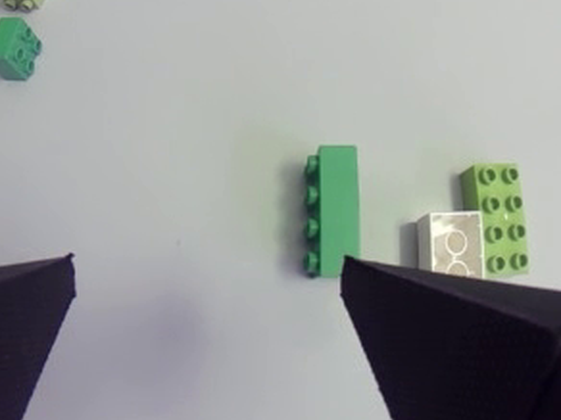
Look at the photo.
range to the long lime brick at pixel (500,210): 9 inches
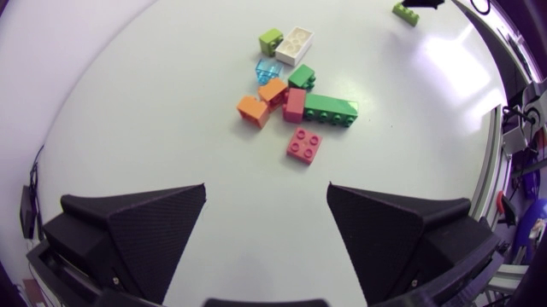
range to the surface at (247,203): 9 inches
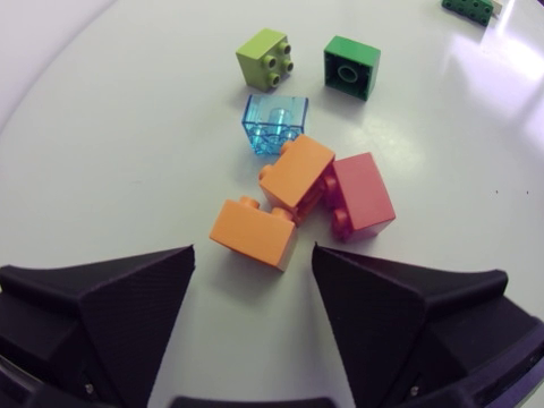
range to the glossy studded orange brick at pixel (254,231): 4 inches
